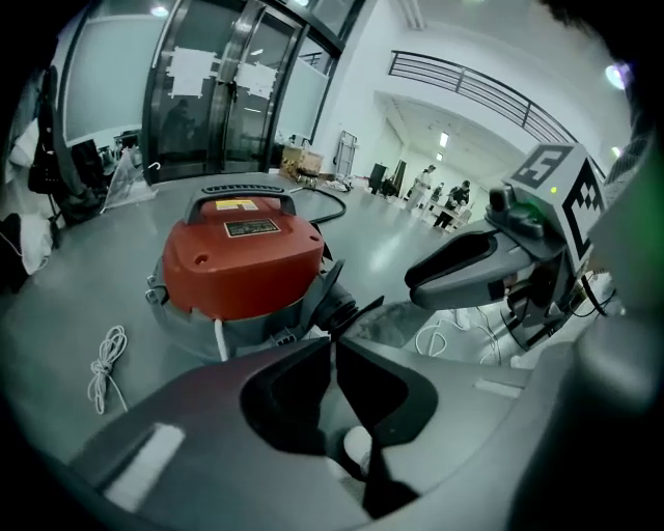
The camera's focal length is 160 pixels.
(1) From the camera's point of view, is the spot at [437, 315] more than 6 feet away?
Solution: nope
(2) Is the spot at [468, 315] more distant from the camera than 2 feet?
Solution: yep
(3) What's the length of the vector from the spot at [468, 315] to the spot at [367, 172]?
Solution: about 16.8 feet
